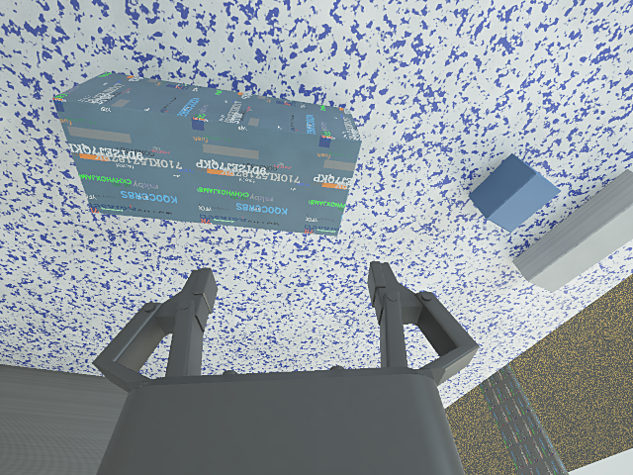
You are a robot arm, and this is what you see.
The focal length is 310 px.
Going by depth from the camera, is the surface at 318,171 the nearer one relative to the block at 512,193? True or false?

true

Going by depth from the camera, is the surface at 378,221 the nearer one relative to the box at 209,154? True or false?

false

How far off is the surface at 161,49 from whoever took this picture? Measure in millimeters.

Depth: 223 millimeters.

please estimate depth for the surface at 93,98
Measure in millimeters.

Approximately 188 millimeters.

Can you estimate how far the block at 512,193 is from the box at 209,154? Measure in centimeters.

Close to 24.5 centimeters.

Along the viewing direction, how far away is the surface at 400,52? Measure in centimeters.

Close to 23.1 centimeters.

